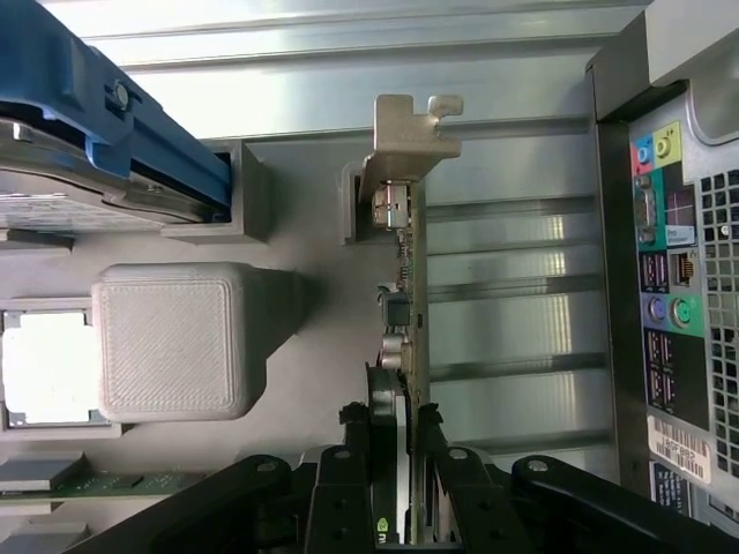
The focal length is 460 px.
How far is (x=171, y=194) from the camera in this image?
13.8 centimetres

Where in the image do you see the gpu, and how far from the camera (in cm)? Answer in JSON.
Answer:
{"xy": [411, 290], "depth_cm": 15.2}

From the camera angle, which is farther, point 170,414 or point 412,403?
point 412,403

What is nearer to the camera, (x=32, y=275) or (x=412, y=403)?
(x=412, y=403)

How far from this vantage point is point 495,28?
22.4cm

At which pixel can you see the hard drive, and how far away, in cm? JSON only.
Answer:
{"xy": [59, 196], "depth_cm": 11.7}

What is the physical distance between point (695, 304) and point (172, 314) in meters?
0.189

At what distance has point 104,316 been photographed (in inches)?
3.13

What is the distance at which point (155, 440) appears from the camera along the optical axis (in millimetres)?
219

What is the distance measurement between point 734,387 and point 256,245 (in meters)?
0.201

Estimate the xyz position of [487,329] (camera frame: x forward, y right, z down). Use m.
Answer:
(0.228, 0.060, 0.024)

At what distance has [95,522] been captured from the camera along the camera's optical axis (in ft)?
0.720

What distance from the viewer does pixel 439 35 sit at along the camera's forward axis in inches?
8.80

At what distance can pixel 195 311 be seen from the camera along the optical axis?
79 millimetres

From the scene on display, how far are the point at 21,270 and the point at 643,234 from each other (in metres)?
0.290

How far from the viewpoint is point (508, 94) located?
0.737 ft

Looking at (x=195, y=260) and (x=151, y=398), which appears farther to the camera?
(x=195, y=260)

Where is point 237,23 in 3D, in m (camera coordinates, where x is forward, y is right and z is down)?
(0.222, -0.065, -0.128)

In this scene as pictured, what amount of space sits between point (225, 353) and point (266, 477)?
34mm
